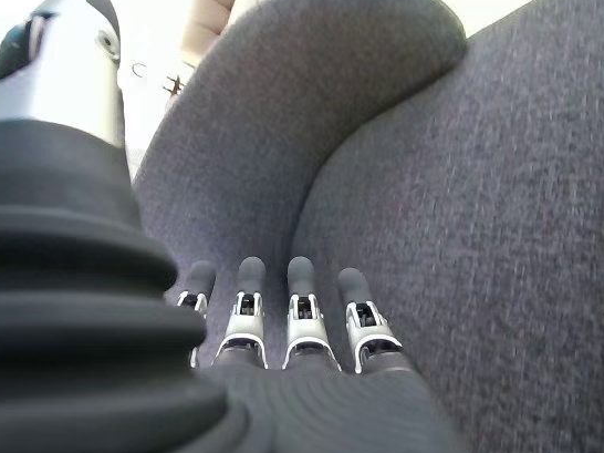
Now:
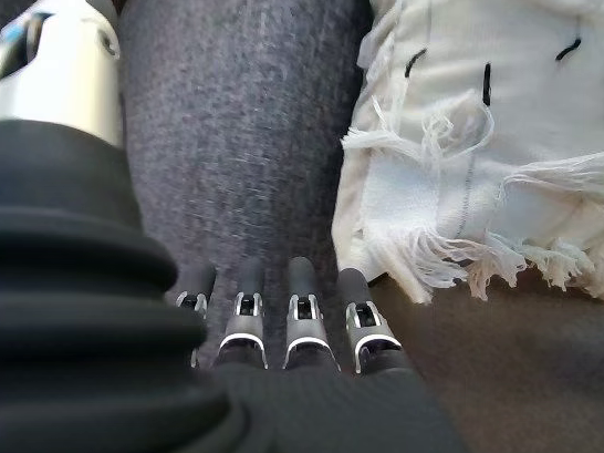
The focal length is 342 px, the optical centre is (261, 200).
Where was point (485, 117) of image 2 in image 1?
out of view
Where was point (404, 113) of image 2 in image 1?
out of view
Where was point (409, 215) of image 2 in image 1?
out of view
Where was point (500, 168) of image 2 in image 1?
out of view
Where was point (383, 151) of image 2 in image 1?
out of view
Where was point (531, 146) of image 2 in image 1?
out of view
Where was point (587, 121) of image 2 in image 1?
out of view
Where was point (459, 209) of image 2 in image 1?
out of view
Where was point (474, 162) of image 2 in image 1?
out of view
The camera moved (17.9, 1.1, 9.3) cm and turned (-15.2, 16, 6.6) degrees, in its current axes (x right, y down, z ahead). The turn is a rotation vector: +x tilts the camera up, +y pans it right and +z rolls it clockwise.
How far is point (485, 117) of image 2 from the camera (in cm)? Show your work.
Match in image 1: out of view, so can't triangulate
Depth by eye ≈ 20.1 cm
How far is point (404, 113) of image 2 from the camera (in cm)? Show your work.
Match in image 1: out of view, so can't triangulate
Depth by eye ≈ 22.2 cm
